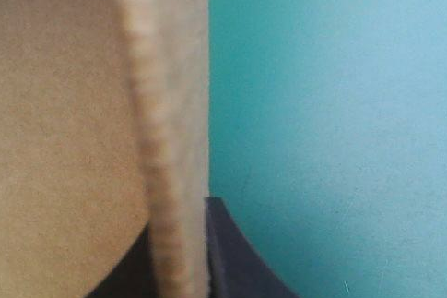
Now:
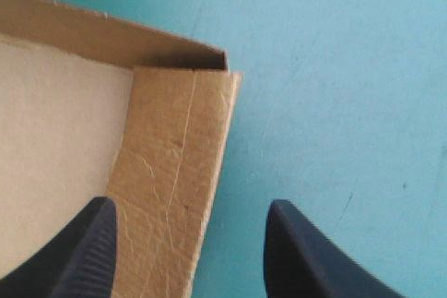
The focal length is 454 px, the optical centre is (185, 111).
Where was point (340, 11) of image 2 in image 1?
[383, 172]
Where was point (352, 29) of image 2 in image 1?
[395, 188]
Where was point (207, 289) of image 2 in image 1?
out of view
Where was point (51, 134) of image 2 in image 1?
hidden
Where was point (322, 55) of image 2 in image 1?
[367, 212]
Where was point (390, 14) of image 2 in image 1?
[432, 175]
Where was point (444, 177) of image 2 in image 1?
out of view
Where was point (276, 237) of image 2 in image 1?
on the gripper
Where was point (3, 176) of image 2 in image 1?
out of view
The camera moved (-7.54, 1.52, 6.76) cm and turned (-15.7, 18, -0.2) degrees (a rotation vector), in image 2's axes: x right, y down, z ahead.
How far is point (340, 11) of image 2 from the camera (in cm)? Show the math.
Match in image 1: (383, 172)
Lens distortion: small
Without the rotation = (383, 172) rotated by (15.7, -18, 0.2) degrees = (229, 46)
Shift in x = 229 − 340 = -111 px
Pixels from centre = 229 − 185 = 44 px
Depth = (focal length × move right − pixels from centre × move ahead) ÷ shift = (454 × (-7.54) − 44 × 6.76) ÷ (-111) = (-3423.16 − 297.44) ÷ (-111) = -3720.6 ÷ (-111) = 33.5 cm
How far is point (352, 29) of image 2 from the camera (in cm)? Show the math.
Match in image 1: (395, 188)
Lens distortion: small
Without the rotation = (395, 188) rotated by (15.7, -18, 0.2) degrees = (238, 61)
Shift in x = 238 − 352 = -114 px
Pixels from centre = 238 − 185 = 53 px
Depth = (focal length × move right − pixels from centre × move ahead) ÷ shift = (454 × (-7.54) − 53 × 6.76) ÷ (-114) = (-3423.16 − 358.28) ÷ (-114) = -3781.44 ÷ (-114) = 33.2 cm
